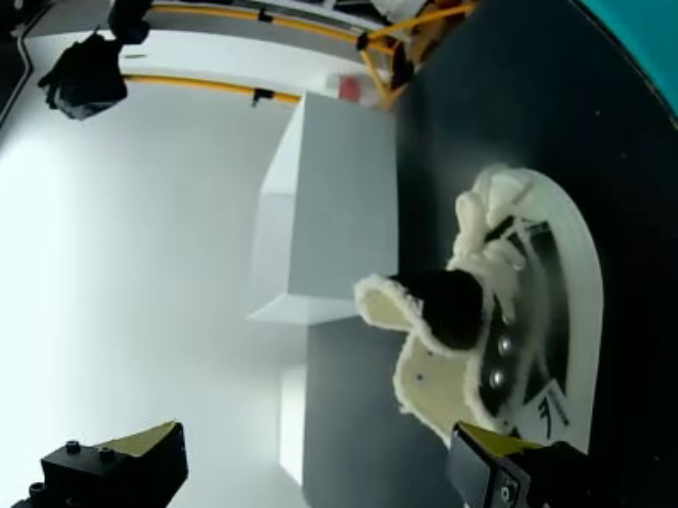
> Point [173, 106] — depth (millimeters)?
Its depth is about 1788 mm.
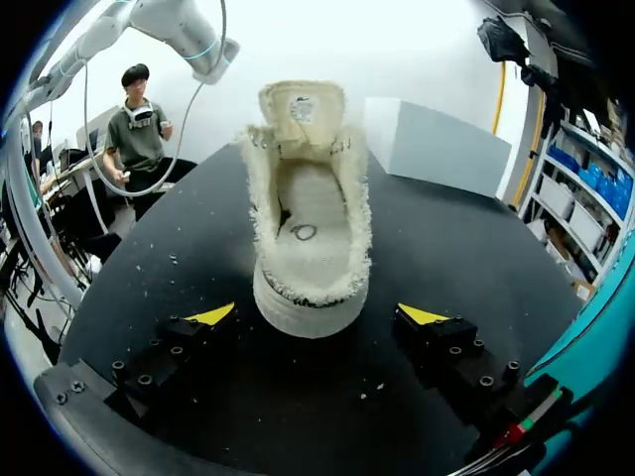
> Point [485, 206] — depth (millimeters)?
Its depth is about 307 mm.
